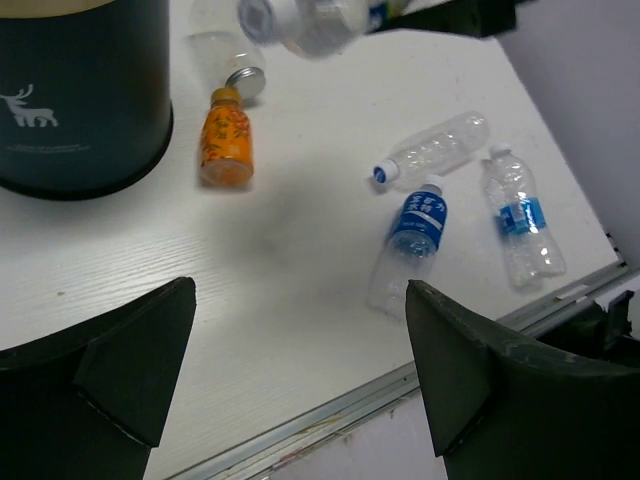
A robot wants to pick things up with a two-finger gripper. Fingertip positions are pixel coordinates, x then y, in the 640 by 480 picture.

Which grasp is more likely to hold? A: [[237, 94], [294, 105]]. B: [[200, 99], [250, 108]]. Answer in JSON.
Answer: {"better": "B", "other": "finger_hits_object"}

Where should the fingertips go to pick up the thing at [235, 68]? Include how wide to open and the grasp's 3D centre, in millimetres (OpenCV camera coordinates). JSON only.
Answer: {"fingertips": [[193, 105], [261, 125]], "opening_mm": 86, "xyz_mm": [-106, -162, 495]}

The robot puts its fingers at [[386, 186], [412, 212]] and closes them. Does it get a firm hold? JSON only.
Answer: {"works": false, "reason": "finger_hits_object"}

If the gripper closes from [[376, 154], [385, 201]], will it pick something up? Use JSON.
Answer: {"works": true}

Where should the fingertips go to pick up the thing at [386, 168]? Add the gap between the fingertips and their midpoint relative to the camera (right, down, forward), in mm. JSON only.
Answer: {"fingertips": [[368, 164], [393, 191]], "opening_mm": 53, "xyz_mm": [99, -95, 568]}

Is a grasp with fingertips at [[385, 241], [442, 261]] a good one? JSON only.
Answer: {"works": false, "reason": "slips"}

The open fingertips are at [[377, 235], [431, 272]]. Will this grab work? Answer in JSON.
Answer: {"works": false, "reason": "misses"}

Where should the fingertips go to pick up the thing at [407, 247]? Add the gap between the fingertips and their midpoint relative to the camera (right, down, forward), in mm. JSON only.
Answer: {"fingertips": [[389, 207], [443, 239]], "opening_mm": 90, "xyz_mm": [143, -27, 535]}

